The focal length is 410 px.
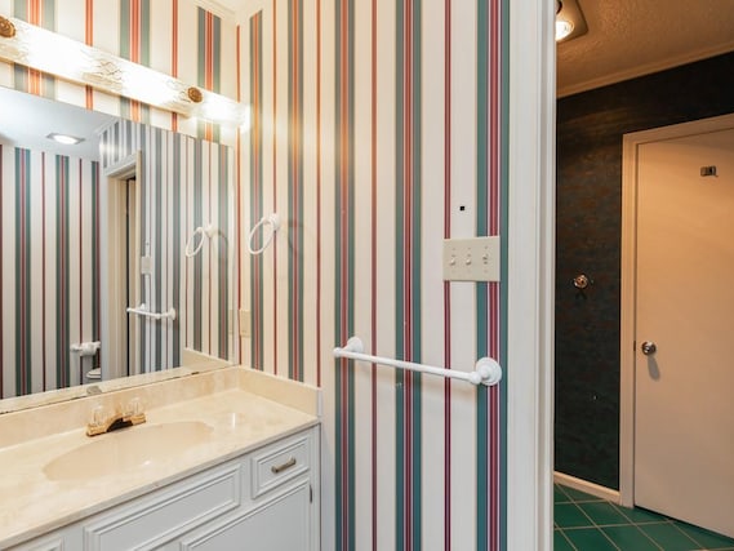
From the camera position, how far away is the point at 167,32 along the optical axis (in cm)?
148

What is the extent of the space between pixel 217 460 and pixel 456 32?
1291 millimetres

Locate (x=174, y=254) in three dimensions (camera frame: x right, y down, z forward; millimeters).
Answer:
(-736, -79, 1574)

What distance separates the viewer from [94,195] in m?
1.37

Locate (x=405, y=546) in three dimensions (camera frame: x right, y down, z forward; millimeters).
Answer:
(114, 793, 1200)

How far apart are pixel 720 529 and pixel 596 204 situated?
5.79 feet

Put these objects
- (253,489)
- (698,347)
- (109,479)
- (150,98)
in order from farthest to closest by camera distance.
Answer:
(698,347)
(150,98)
(253,489)
(109,479)

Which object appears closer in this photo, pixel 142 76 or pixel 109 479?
pixel 109 479

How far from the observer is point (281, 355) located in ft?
5.11

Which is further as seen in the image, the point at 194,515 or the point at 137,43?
the point at 137,43

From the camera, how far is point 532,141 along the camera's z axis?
3.11 ft

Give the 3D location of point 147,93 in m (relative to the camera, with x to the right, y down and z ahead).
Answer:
(-0.76, -0.63, 1.42)

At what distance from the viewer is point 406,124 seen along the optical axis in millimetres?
1173

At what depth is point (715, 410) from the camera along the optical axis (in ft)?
6.64

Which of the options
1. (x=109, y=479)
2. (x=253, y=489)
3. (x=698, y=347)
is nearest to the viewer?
(x=109, y=479)

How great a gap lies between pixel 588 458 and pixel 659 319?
36.2 inches

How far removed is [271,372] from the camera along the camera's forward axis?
160 centimetres

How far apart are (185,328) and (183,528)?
746 mm

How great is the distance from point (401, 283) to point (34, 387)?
1.15m

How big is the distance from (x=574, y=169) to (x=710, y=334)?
1105 millimetres

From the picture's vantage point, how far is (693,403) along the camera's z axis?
81.7 inches

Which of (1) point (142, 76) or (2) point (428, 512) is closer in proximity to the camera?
(2) point (428, 512)

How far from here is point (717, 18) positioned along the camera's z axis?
5.74ft
